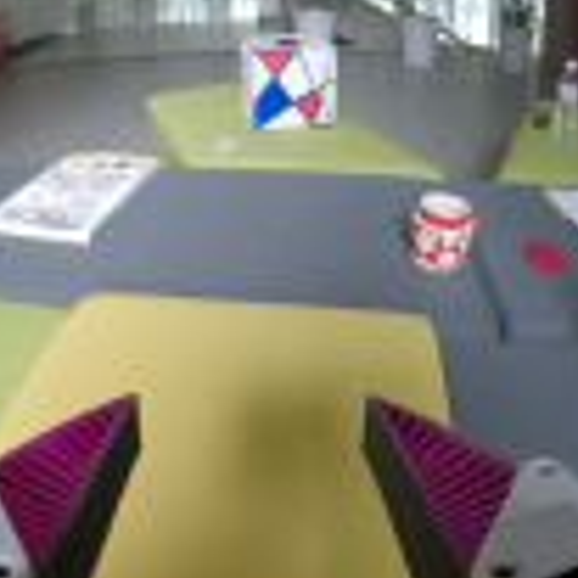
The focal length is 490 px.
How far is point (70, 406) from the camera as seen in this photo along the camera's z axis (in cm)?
45.3

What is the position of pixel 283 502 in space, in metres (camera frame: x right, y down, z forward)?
(-0.002, 0.182, 0.389)

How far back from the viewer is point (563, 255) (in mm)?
740

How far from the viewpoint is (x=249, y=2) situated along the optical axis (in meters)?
5.376

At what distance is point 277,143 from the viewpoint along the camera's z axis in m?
1.104

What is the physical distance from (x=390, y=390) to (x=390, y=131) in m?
2.171

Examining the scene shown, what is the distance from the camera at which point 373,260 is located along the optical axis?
730 millimetres

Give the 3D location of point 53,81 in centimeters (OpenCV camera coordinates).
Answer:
(-199.6, -172.0, 355.1)

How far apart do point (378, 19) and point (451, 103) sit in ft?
8.415

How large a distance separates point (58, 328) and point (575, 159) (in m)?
1.224

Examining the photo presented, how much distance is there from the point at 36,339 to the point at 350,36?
5.196 meters

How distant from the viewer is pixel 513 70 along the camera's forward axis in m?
3.881

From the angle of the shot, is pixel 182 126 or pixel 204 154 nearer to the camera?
pixel 204 154

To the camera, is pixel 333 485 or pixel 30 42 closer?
pixel 333 485

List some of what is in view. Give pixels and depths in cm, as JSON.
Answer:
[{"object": "booklet", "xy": [75, 193], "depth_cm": 87.0}, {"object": "small bottle", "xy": [563, 98], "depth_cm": 115.2}]

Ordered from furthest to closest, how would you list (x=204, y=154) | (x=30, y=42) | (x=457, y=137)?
(x=30, y=42) → (x=457, y=137) → (x=204, y=154)

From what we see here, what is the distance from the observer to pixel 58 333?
534 mm

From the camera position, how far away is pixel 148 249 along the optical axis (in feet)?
2.453
